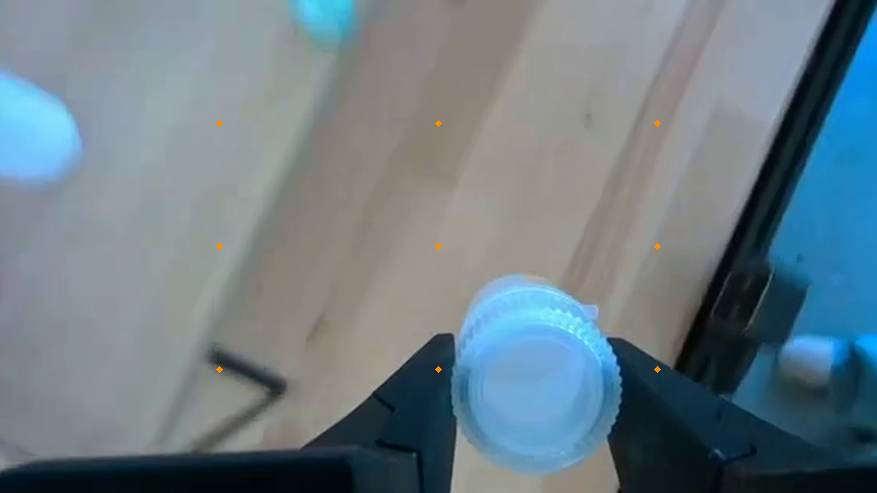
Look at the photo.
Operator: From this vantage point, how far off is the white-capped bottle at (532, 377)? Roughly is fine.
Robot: roughly 88 millimetres
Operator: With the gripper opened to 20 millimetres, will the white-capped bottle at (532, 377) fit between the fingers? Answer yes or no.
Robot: no
